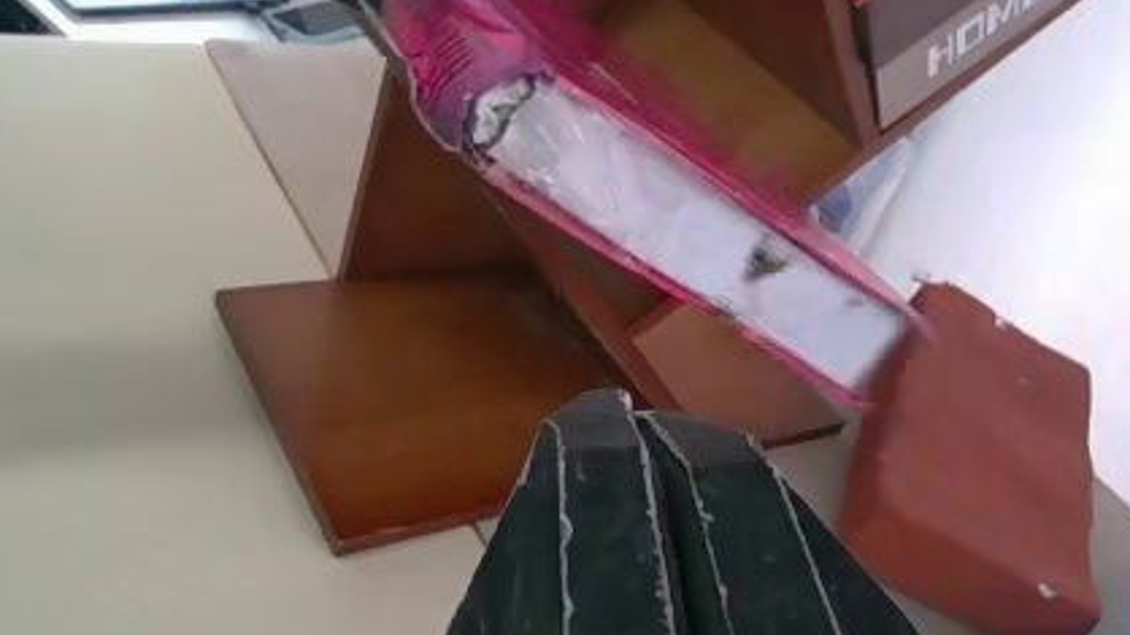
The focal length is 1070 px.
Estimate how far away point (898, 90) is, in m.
0.355
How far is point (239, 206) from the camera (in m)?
0.561
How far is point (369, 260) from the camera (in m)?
0.532
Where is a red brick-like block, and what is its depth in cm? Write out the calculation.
Pixel: (971, 476)
Endpoints: (872, 411), (1092, 521)
Span in the image = √((1092 − 872)² + (521 − 411)²) = 246 px
Real span ≈ 11.9 cm
Distance = focal length × real span ÷ span in the image = 1070 × 11.9 ÷ 246 = 51.8 cm
